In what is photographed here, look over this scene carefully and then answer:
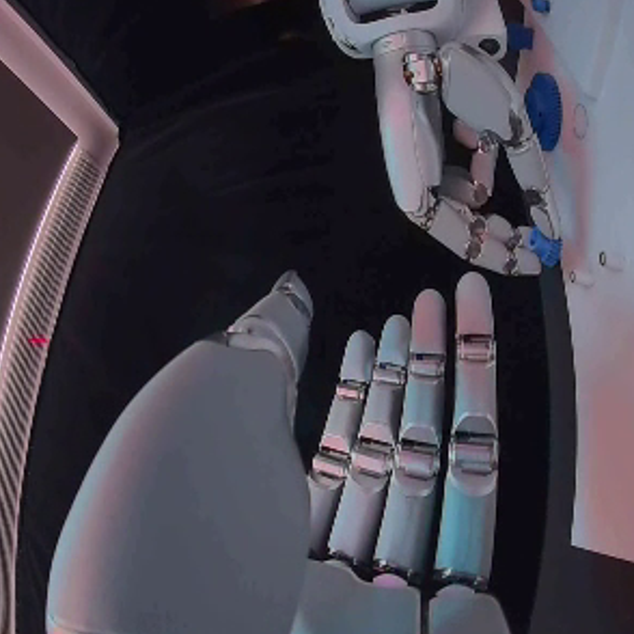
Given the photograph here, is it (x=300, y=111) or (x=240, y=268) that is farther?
(x=300, y=111)

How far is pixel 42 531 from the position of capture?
615mm

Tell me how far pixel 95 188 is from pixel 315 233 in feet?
4.185

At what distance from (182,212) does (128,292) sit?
30.0cm

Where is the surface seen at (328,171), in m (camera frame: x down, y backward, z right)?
(-0.357, -0.882, 0.044)

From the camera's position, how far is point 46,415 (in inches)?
31.43

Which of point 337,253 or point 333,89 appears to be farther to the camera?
point 333,89

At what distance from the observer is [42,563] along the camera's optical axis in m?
0.565

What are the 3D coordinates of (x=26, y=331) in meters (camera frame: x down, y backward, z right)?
(-0.017, -0.846, -1.204)

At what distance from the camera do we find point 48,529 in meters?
0.615

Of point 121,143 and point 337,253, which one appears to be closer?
point 337,253

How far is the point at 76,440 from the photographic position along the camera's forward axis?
72.3 cm

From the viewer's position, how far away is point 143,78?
3.998 feet

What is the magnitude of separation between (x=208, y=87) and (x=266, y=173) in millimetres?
695

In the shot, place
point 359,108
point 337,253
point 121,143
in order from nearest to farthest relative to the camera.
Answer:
point 337,253, point 359,108, point 121,143

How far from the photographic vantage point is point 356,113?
96.1cm

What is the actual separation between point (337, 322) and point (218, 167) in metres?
0.687

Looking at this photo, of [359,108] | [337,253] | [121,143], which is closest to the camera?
[337,253]

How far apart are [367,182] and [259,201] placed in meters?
0.327

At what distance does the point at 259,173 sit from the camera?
946mm

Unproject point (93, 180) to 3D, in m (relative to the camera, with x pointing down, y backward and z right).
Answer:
(-0.649, -1.232, -1.136)

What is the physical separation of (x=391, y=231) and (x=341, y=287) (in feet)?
0.600

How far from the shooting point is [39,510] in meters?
0.649
